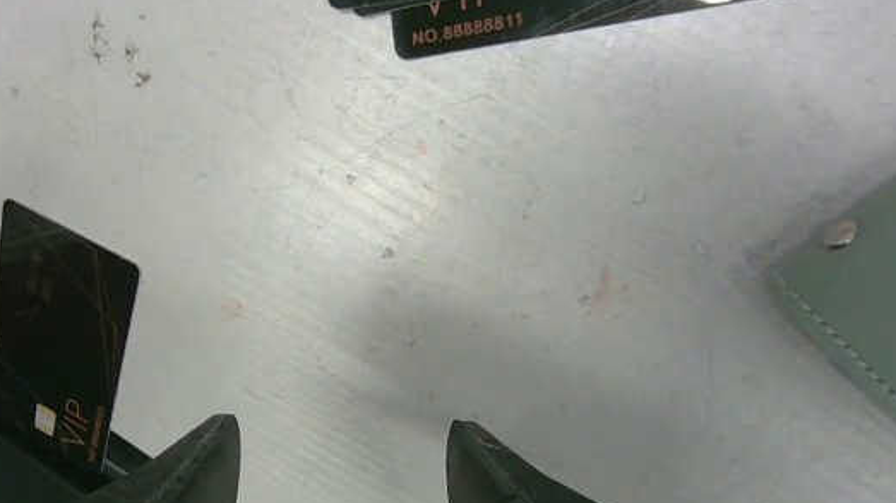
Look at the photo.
axial distance tip to the black credit card at [67, 293] (mm): 71
forward reach from the gripper tips to the sage-green card holder at [840, 288] (mm): 11
sideways move to the sage-green card holder at [840, 288] (mm; positive means right): +99
the black credit card at [67, 293] left-right relation to gripper: left
